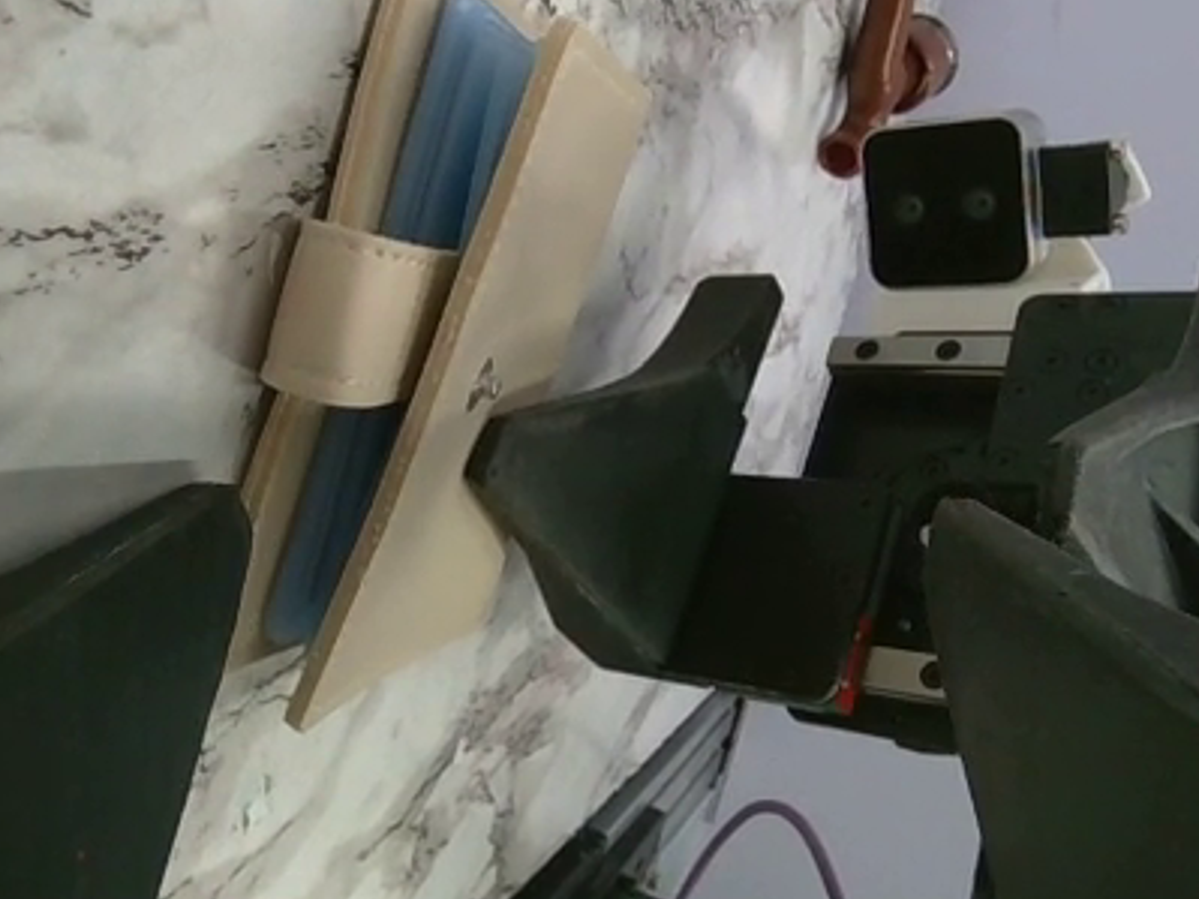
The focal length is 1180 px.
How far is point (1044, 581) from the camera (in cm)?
10.9
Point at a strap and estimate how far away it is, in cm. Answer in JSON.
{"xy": [362, 293], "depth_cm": 14.7}
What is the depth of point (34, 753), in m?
0.097
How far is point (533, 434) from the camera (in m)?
0.197
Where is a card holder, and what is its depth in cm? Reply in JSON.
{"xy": [428, 335], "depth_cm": 16.3}
